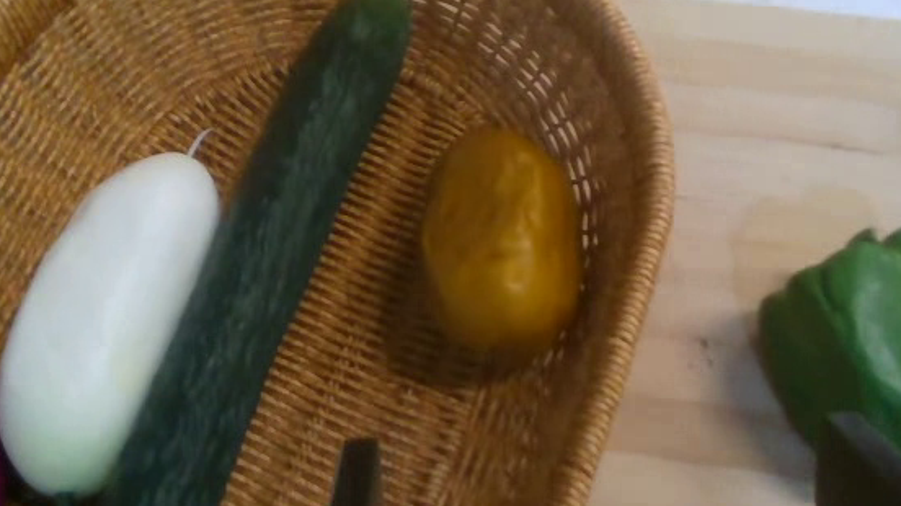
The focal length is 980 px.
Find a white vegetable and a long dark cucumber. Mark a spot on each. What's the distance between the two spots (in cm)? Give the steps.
White vegetable: pixel (95, 322), depth ≈ 33.6 cm
Long dark cucumber: pixel (164, 490), depth ≈ 32.2 cm
Difference in the image plane ≈ 6.1 cm
Depth difference = 33.6 - 32.2 = 1.4 cm
Total distance = √(difference in the image plane² + depth difference²) = √(6.1² + 1.4²) = 6.3 cm
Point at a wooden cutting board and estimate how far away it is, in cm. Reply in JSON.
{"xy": [802, 113], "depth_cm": 43.3}
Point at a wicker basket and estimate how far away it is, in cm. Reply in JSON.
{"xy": [154, 28], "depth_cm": 42.0}
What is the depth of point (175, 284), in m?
0.356
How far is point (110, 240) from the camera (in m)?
0.350
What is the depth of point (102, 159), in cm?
41.7
